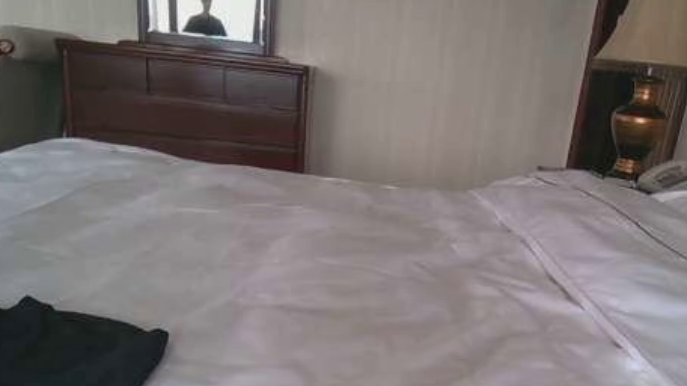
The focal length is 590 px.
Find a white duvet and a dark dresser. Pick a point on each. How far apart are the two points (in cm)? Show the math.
White duvet: pixel (442, 326), depth ≈ 71.8 cm
Dark dresser: pixel (220, 107), depth ≈ 290.0 cm
Difference across the image ≈ 134.2 cm
Depth difference = 290.0 - 71.8 = 218.2 cm
Total distance = sqrt(difference across the image^2 + depth difference^2) = sqrt(134.2^2 + 218.2^2) = 256.2 cm
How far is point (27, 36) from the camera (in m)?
2.564
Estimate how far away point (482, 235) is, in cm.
110.3
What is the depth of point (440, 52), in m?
3.382
